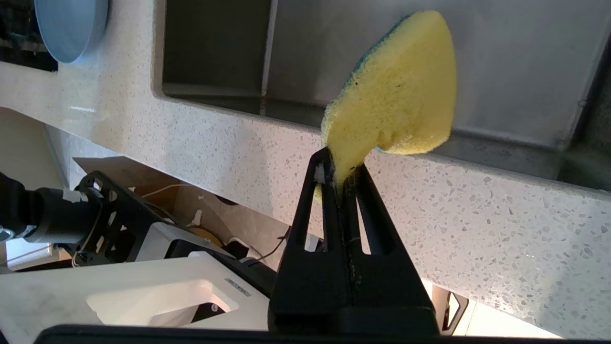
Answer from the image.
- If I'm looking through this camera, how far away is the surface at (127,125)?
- About 0.453 m
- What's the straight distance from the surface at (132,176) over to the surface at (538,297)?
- About 1.768 m
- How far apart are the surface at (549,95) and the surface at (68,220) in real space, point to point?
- About 0.685 m
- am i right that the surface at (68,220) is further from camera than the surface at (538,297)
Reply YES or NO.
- YES
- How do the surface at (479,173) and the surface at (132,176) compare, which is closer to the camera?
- The surface at (479,173)
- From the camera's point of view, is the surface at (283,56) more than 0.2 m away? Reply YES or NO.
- YES
